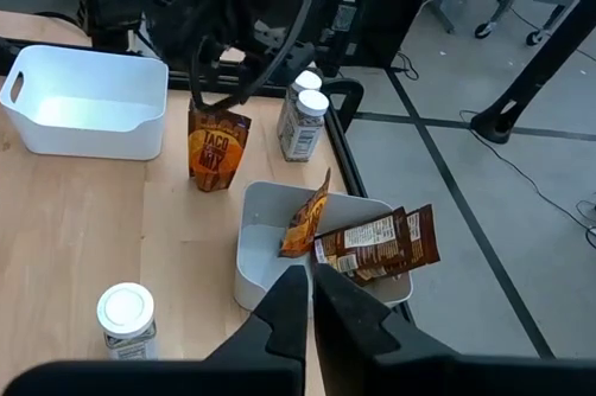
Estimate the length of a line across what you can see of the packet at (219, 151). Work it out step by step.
True span ≈ 7.1 cm
Edges: (187, 143), (240, 157)
Span in the image = √((240 - 187)² + (157 - 143)²) = 55 px
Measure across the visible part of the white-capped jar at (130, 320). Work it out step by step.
True span ≈ 4.0 cm
Edges: (100, 322), (153, 320)
Span in the image = √((153 - 100)² + (322 - 320)²) = 53 px
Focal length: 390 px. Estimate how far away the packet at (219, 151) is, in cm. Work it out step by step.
Distance = focal length · true span / span in the image = 390 · 7.1 / 55 = 50.3 cm
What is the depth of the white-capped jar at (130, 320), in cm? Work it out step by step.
Distance = focal length · true span / span in the image = 390 · 4.0 / 53 = 29.4 cm
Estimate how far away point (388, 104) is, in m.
2.279
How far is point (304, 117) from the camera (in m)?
0.541
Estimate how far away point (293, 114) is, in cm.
56.2
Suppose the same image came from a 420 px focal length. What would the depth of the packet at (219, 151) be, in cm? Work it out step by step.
Distance = focal length · true span / span in the image = 420 · 7.1 / 55 = 54.2 cm
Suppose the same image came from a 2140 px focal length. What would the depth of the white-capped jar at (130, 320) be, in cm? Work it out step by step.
Distance = focal length · true span / span in the image = 2140 · 4.0 / 53 = 161.5 cm
